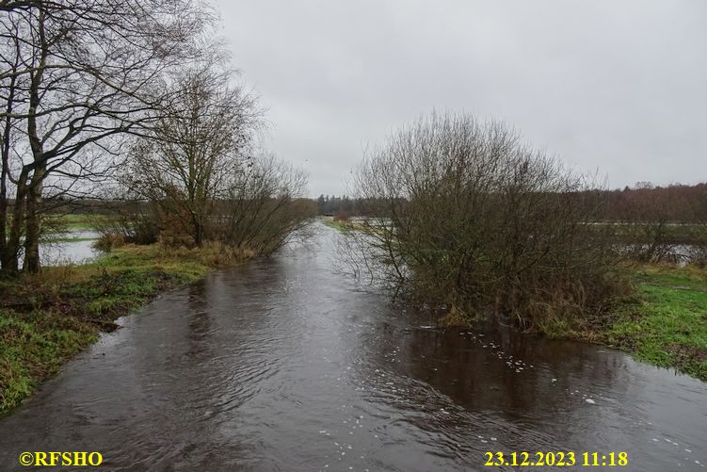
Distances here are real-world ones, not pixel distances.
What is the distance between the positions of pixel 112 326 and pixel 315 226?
2929 centimetres

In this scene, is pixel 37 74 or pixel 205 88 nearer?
pixel 37 74

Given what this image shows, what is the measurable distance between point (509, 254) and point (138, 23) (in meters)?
9.77

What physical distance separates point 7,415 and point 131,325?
4.35 metres

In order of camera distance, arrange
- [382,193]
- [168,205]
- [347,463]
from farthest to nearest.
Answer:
1. [168,205]
2. [382,193]
3. [347,463]

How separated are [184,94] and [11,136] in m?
5.56

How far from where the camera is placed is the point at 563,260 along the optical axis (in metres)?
11.0

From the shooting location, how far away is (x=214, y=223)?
23562 millimetres

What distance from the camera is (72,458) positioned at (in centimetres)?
464

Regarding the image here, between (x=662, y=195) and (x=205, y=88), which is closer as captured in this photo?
(x=205, y=88)

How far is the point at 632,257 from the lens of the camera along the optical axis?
18.2m

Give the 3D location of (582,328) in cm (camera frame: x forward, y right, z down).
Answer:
(1031, 577, 233)

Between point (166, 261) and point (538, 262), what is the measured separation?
16.2 metres

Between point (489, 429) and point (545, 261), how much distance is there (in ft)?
21.2

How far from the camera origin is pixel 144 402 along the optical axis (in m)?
5.97

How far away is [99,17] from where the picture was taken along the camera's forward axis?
6.83m

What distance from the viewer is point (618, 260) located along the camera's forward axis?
41.4ft

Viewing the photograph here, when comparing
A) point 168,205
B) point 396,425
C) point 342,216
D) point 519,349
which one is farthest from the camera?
point 342,216

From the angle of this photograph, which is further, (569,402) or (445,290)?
(445,290)

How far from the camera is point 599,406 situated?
6.48 metres

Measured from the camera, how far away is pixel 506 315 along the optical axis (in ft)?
37.7

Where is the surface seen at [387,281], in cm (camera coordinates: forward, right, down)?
(1403, 116, 155)

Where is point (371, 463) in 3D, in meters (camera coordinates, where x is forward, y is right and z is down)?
(4.79, 0.21, 2.67)
